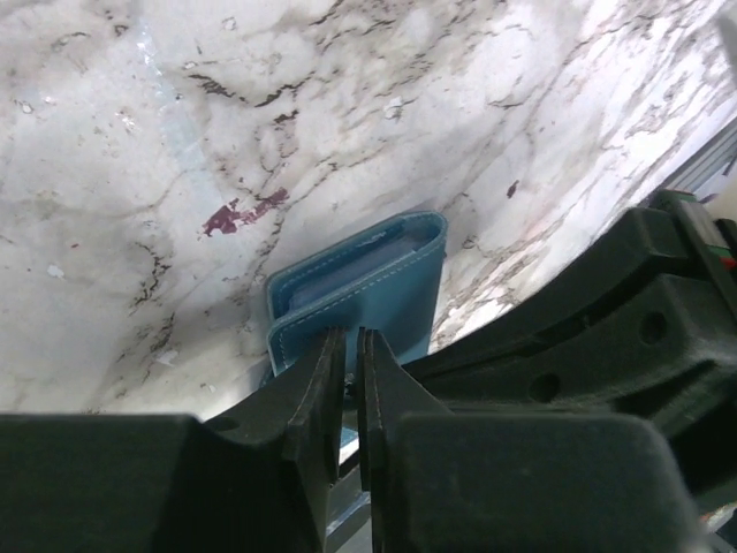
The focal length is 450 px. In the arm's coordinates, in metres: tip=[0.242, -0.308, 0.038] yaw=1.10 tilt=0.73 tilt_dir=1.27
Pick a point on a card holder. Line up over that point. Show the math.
Card holder: at (377, 279)
Where the gripper would land: (341, 330)
Error right in the image ≈ 0.016 m
Error up in the image ≈ 0.014 m
Image right, in the arm's axes = (cos(yaw), sin(yaw)) = (cos(1.10), sin(1.10)) = (0.454, 0.891)
Image up, in the arm's axes = (-sin(yaw), cos(yaw)) = (-0.891, 0.454)
Move = error right × image right + error up × image up = 0.016 × (0.454, 0.891) + 0.014 × (-0.891, 0.454) = (-0.005, 0.021) m
Goal = tip + move = (0.242, -0.308) + (-0.005, 0.021) = (0.237, -0.287) m
Length of the move = √((-0.005)² + 0.021²) = 0.022 m
Lined up to begin with (within 0.02 m)? 0.022 ≥ 0.02, so no
